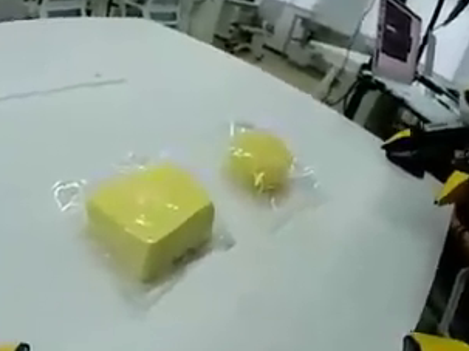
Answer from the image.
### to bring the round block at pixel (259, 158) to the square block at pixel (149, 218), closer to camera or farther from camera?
closer

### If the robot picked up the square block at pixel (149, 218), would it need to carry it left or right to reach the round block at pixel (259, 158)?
right

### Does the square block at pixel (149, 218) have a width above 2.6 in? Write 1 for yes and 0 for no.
1

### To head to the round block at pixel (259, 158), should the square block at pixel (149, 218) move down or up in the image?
up

